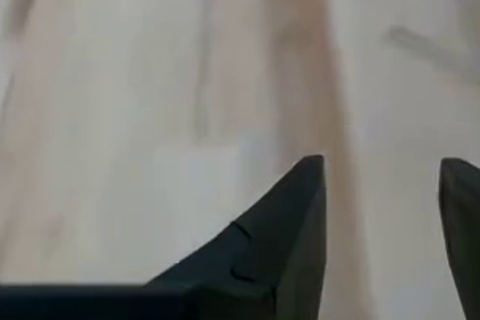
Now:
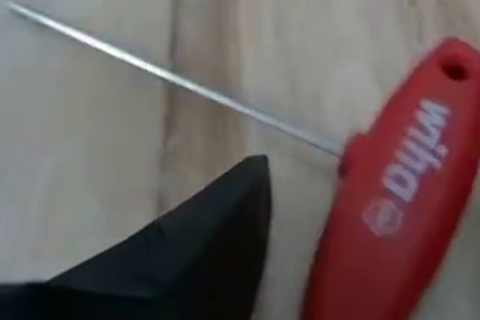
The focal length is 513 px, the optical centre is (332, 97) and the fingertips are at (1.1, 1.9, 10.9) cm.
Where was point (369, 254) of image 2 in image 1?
out of view
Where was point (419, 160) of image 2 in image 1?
out of view
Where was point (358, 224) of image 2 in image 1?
out of view
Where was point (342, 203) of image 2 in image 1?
out of view
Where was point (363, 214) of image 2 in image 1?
out of view
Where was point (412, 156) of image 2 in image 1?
out of view
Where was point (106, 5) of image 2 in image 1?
[435, 30]
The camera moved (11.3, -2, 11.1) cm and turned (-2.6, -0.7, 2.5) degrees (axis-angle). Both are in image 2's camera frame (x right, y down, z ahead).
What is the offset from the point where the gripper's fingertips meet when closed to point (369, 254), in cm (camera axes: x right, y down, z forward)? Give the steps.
In image 1: out of view, so can't triangulate
Depth by eye ≈ 9.0 cm
Right of the camera = (x − centre x) × depth ÷ focal length = (369 − 332) × 9.0 ÷ 513 = 0.6 cm
Down from the camera = (y − centre y) × depth ÷ focal length = (254 − 97) × 9.0 ÷ 513 = 2.8 cm
Offset = (right, down, depth) − fingertips = (0.6, 2.8, 9.0) − (1.1, 1.9, 10.9) = (-0.5, 0.9, -1.9) cm
If I closed now, would that point be between the fingertips? yes
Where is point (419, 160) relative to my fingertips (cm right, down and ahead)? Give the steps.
In image 1: out of view, so can't triangulate
Depth by eye ≈ 10.0 cm
Right of the camera = (x − centre x) × depth ÷ focal length = (419 − 332) × 10.0 ÷ 513 = 1.7 cm
Down from the camera = (y − centre y) × depth ÷ focal length = (160 − 97) × 10.0 ÷ 513 = 1.2 cm
Offset = (right, down, depth) − fingertips = (1.7, 1.2, 10.0) − (1.1, 1.9, 10.9) = (0.6, -0.7, -0.9) cm
If I closed now, would that point be between the fingertips? yes
